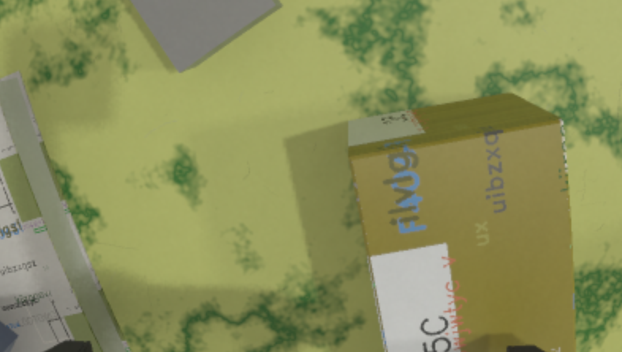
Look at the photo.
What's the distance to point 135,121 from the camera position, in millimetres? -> about 198mm
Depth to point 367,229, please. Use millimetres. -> about 149mm
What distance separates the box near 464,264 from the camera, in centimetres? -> about 15.0cm
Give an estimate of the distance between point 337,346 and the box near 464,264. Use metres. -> about 0.083m
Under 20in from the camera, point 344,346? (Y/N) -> Y
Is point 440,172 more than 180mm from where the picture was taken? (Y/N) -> N
